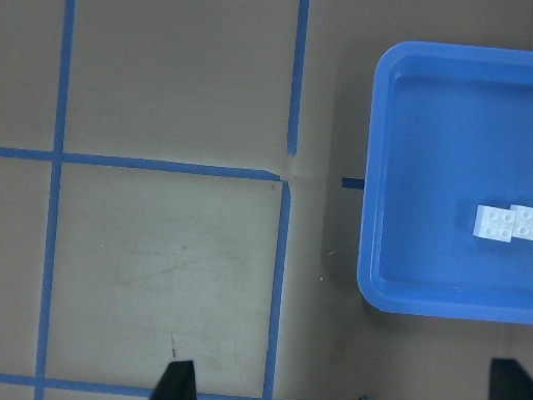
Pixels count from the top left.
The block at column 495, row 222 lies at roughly 480 mm from the camera.
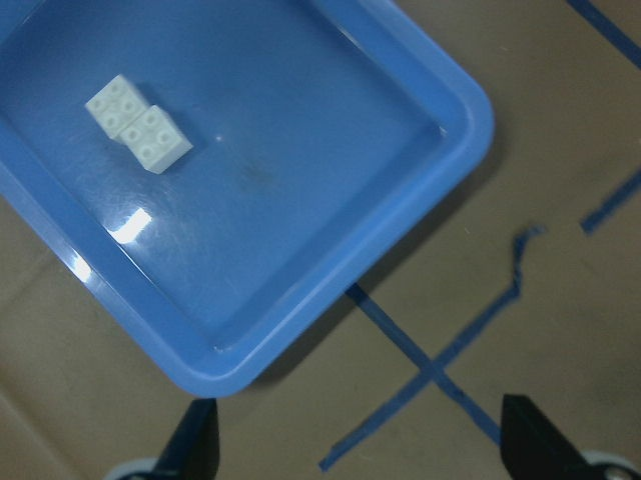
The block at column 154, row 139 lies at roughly 313 mm from the camera.
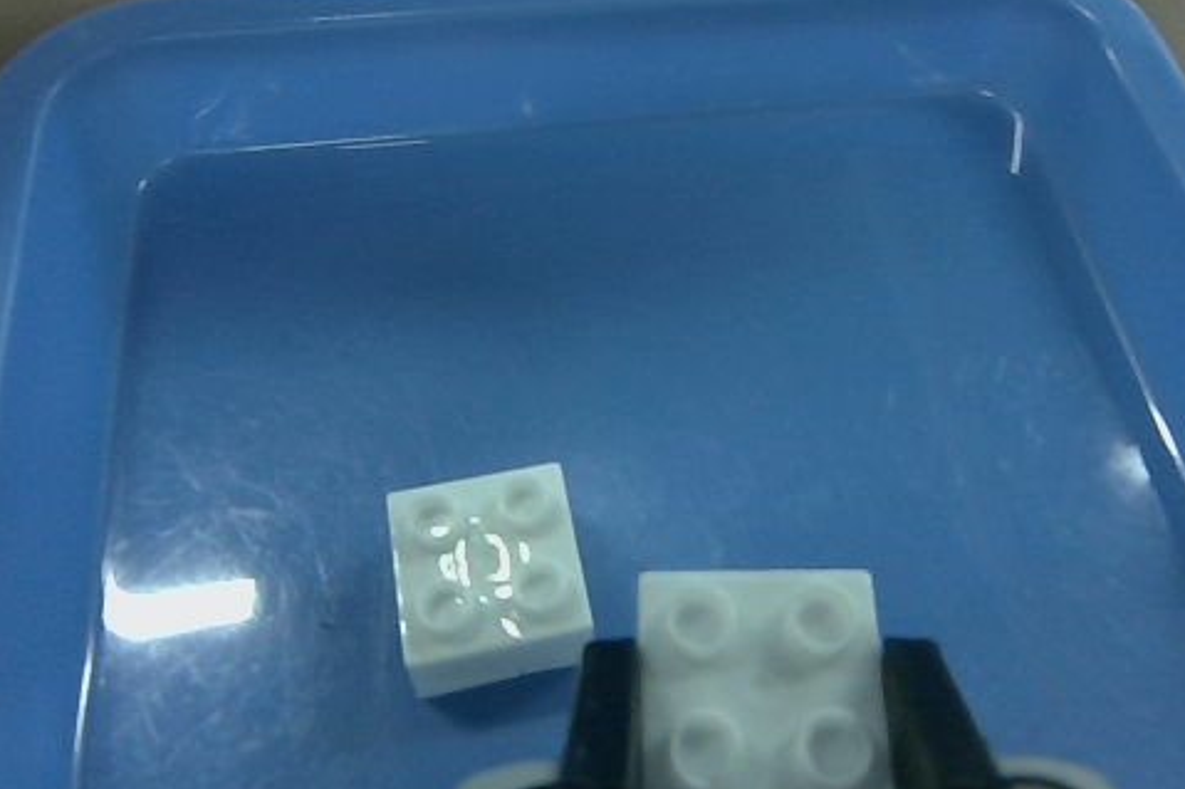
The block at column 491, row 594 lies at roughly 198 mm from the camera.
